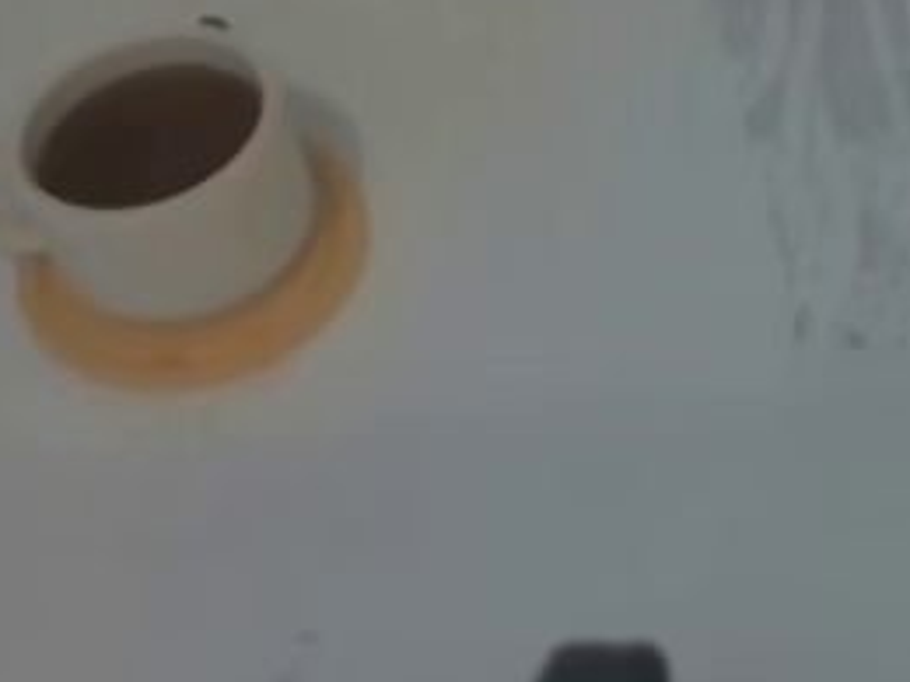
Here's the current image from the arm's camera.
Can I get the width of the cups at pixel (152,166)? In centimeters, please. Answer in JSON.
Answer: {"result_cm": 5.2}
From this vantage point, how far off is the cups at pixel (152,166)? In centimeters, please. Answer in JSON.
Answer: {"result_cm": 42.4}
